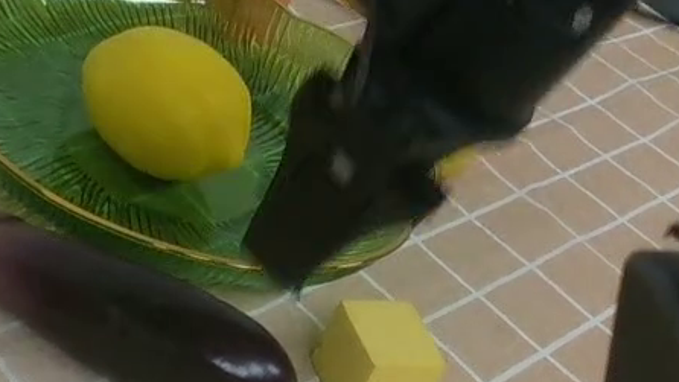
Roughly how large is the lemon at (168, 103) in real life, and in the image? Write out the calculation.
True size ≈ 8.0 cm
Opposite edges: (86, 103), (250, 103)
Apparent size = 250 - 86 = 164 px
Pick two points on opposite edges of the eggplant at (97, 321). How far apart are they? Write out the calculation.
True size ≈ 4.0 cm
Opposite edges: (77, 359), (130, 263)
Apparent size = √((130 - 77)² + (359 - 263)²) = 110 px
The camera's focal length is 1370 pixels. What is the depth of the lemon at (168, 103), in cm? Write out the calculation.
Depth = focal length × true size / apparent size = 1370 × 8.0 / 164 = 66.8 cm
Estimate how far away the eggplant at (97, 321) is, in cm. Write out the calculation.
Depth = focal length × true size / apparent size = 1370 × 4.0 / 110 = 49.8 cm
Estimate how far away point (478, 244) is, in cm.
72.3
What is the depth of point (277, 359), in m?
0.513
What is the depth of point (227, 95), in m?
0.655
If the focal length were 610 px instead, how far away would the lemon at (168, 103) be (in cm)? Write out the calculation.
Depth = focal length × true size / apparent size = 610 × 8.0 / 164 = 29.8 cm
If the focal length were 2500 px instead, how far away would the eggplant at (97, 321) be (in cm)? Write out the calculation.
Depth = focal length × true size / apparent size = 2500 × 4.0 / 110 = 90.9 cm
